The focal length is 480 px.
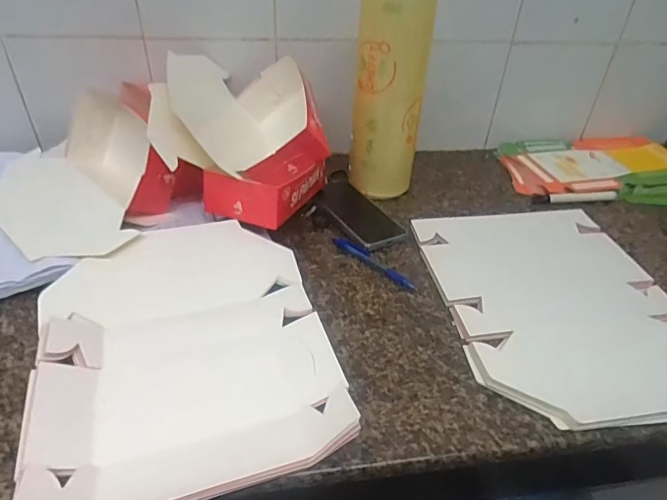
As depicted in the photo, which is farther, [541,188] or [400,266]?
[541,188]

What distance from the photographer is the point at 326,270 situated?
0.635 metres

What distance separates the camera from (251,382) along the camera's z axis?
0.483 metres

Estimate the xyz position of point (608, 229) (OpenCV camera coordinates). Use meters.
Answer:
(0.420, -0.031, 0.733)

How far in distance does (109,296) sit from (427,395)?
370 mm

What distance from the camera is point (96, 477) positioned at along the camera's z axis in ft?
1.279

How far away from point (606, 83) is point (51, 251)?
954mm

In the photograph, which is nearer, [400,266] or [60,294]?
[60,294]

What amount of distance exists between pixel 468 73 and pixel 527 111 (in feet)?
0.453

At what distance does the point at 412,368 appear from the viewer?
511mm

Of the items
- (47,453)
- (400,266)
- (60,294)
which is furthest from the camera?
(400,266)

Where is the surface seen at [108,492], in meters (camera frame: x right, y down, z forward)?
(-0.177, 0.192, 0.381)

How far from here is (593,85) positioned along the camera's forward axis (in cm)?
90.1

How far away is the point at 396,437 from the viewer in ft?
1.466

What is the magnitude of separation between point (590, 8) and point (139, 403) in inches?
35.26

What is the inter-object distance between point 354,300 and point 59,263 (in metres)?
0.350

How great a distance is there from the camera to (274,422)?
443 millimetres

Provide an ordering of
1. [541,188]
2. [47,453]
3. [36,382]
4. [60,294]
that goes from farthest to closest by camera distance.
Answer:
[541,188]
[60,294]
[36,382]
[47,453]

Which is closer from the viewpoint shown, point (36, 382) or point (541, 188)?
point (36, 382)

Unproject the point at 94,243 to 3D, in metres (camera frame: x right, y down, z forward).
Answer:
(-0.288, -0.007, 0.586)

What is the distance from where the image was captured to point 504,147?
3.079ft

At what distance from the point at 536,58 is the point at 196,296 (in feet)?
2.365

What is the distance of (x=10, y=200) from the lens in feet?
2.100
